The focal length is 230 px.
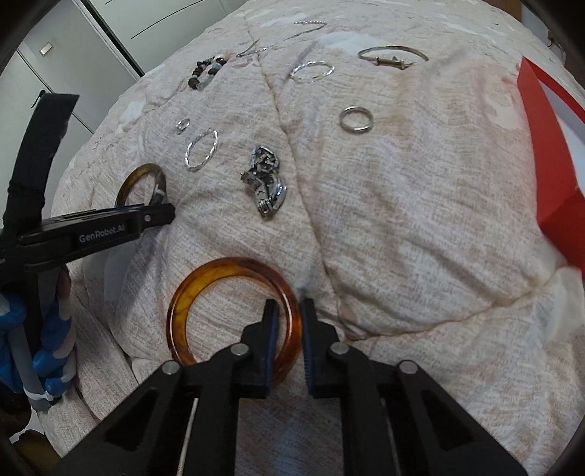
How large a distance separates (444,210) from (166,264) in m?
0.16

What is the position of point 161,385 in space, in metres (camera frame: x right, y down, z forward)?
(-0.041, 0.046, 0.051)

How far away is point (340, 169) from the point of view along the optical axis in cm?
10.8

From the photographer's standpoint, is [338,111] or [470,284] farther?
[338,111]

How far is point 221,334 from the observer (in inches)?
4.28

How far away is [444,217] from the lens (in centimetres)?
8.2

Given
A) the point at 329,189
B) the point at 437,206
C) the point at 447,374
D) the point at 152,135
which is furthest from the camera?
the point at 152,135

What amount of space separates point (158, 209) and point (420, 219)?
0.529ft

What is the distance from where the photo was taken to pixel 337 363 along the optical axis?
69 millimetres

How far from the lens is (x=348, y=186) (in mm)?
103

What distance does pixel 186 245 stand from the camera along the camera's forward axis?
13.0 centimetres

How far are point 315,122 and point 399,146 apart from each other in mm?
54

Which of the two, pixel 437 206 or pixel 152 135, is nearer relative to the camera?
pixel 437 206

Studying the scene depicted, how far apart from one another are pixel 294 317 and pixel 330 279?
2.5cm

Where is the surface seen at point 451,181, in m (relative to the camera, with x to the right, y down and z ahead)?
(0.076, -0.028, 0.086)

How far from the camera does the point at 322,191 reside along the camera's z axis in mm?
108

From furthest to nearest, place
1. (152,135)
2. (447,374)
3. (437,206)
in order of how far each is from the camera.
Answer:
(152,135)
(437,206)
(447,374)

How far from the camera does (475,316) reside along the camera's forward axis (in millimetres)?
65

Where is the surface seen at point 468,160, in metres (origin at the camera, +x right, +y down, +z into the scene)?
(0.093, -0.042, 0.087)

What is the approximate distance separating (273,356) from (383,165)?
9.8 centimetres

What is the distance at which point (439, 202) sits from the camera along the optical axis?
85 mm

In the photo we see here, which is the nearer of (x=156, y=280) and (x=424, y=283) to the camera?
(x=424, y=283)
